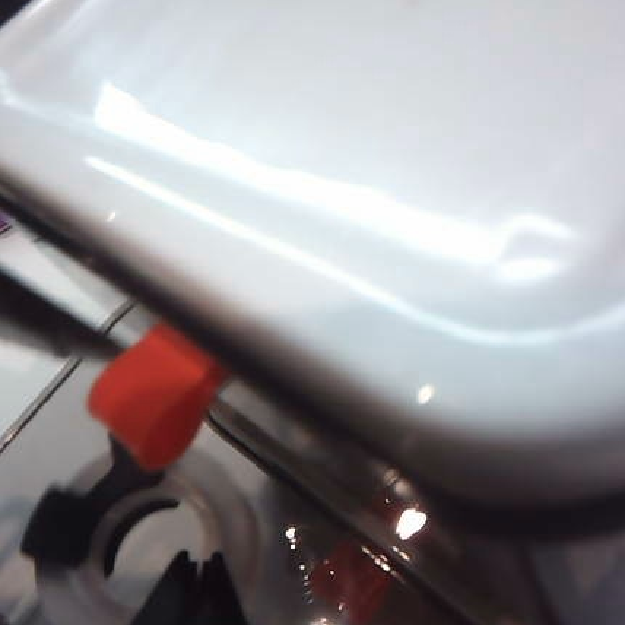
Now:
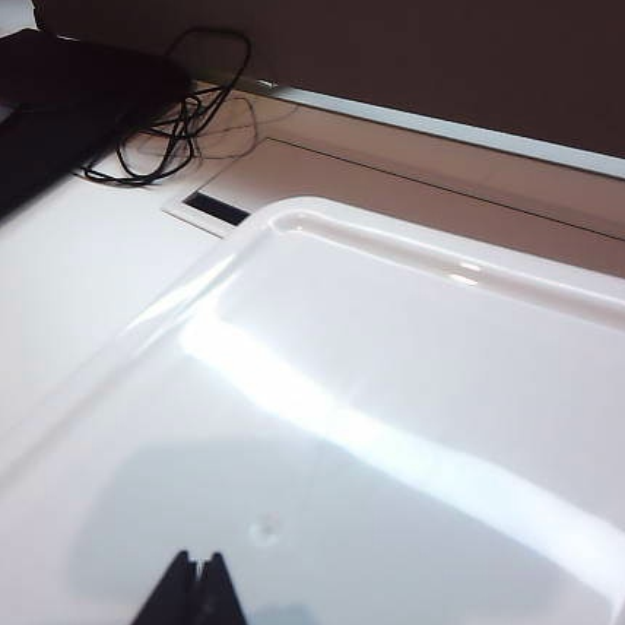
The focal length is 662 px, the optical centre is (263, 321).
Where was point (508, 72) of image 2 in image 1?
out of view
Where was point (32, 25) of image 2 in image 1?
out of view
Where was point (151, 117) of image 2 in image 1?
out of view
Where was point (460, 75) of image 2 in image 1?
out of view
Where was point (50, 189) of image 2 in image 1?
hidden
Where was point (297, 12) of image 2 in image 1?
out of view
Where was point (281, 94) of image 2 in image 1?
out of view
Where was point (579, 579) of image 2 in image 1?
out of view
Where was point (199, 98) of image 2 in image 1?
out of view
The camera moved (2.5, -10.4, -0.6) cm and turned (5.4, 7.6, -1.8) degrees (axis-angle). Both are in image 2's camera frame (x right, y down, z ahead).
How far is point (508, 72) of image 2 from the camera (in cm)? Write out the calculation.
Same point in image 1: out of view, so can't triangulate
Estimated depth ≈ 38.7 cm
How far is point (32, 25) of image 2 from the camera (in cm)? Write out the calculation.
Same point in image 1: out of view, so can't triangulate
Estimated depth ≈ 87.3 cm
